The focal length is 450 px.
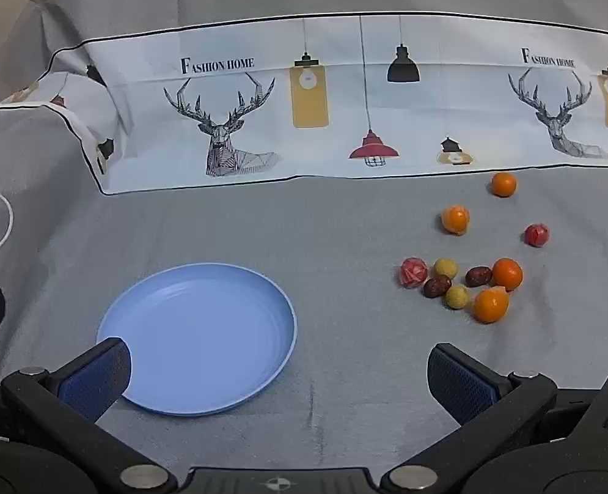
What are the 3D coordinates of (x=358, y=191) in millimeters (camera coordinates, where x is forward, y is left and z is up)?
(660, -79, 80)

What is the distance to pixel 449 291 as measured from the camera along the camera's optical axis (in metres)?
0.472

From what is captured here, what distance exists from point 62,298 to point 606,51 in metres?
1.018

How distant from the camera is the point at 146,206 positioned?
25.95 inches

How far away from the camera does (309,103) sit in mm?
754

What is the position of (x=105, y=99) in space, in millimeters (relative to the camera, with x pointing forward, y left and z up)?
(700, 336, 250)

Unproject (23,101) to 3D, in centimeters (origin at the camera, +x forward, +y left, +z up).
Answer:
(64.8, 47.7, 24.9)

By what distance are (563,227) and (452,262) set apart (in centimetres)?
20.5

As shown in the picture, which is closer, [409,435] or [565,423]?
[565,423]

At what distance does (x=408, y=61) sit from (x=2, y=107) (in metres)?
0.676

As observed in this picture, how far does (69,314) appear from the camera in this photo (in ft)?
1.568

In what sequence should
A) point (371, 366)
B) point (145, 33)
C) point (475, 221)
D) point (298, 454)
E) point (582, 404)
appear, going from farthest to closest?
point (145, 33)
point (475, 221)
point (371, 366)
point (298, 454)
point (582, 404)

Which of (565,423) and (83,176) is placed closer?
(565,423)

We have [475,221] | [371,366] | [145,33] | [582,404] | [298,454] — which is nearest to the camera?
[582,404]

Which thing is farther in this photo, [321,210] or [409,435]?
[321,210]

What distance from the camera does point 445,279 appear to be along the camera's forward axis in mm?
487

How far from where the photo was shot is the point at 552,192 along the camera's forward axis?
63.1cm

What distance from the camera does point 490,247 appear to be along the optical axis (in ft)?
1.790

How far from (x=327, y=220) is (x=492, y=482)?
0.557m

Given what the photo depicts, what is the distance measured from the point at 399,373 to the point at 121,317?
287mm

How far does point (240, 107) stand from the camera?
75.7 cm

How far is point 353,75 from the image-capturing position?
743mm

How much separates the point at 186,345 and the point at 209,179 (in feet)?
1.114
